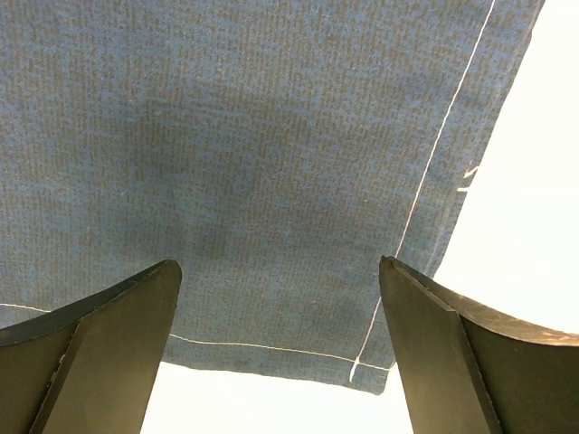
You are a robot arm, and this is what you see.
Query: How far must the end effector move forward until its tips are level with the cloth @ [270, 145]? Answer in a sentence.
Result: Looking down the gripper's axis, the fingertips are behind the cloth by 3.3 cm.
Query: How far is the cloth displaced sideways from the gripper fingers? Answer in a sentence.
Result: Centering the tool tip on the cloth calls for a sideways translation of 0.3 cm left.
